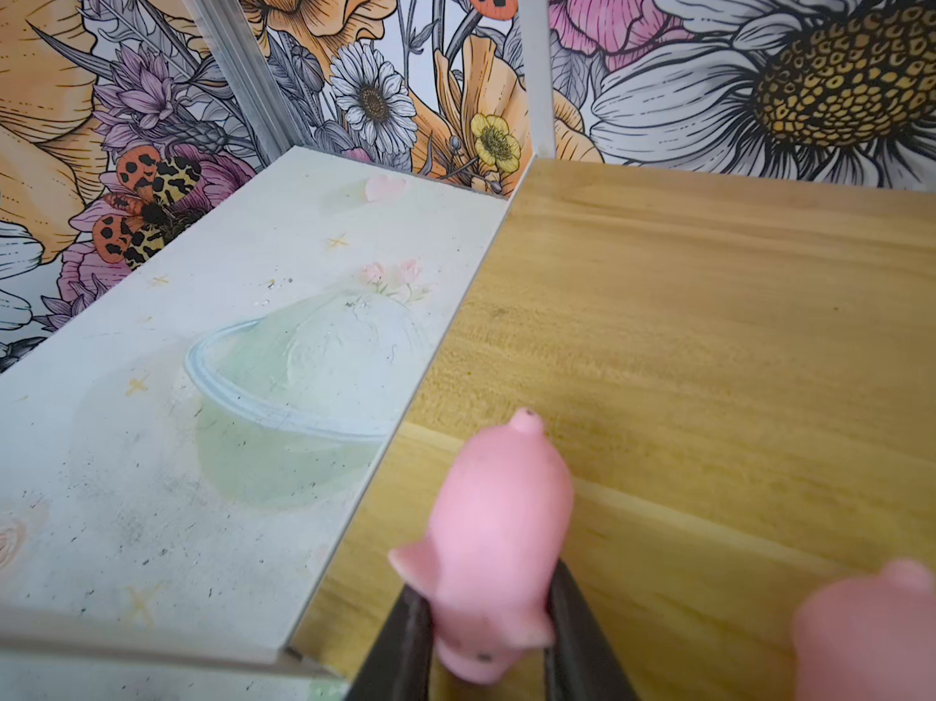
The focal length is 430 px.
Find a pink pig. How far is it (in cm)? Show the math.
Position in the image: (481, 564)
Edges: (419, 593), (571, 511)
Size in pixels = sqrt((571 - 419)^2 + (593 - 511)^2) = 173 px
True size: about 3.2 cm
Distance from the camera = focal length * true size / size in pixels = 430 * 3.2 / 173 = 8.0 cm
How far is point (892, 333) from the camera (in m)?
0.127
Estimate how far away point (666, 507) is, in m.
0.108
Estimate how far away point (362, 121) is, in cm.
53.8
